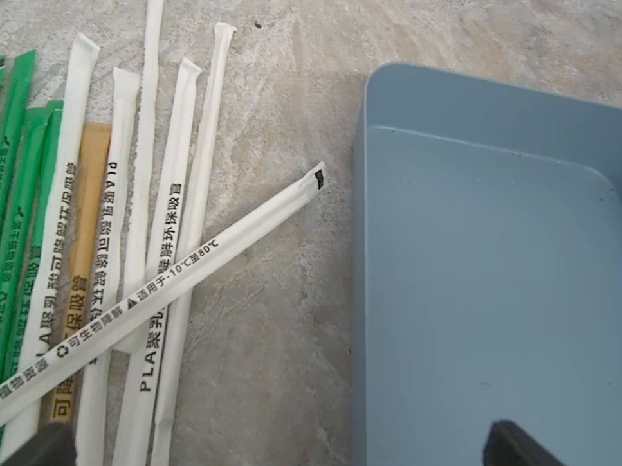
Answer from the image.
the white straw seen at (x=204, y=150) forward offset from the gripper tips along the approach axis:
14.8 cm
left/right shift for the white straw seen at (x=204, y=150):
4.2 cm to the left
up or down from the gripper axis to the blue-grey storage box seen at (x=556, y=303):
down
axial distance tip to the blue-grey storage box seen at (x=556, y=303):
10.4 cm
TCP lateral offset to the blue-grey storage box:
13.3 cm to the right
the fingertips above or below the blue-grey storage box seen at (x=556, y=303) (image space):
below
